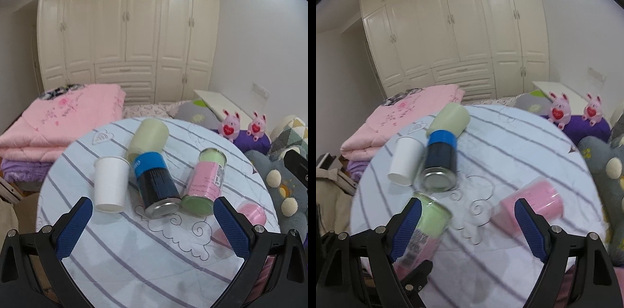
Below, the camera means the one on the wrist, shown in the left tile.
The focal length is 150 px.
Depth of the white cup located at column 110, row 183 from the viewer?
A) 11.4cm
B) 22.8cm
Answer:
B)
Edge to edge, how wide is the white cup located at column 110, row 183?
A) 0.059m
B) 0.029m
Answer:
A)
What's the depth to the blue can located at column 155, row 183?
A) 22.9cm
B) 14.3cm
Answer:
A)
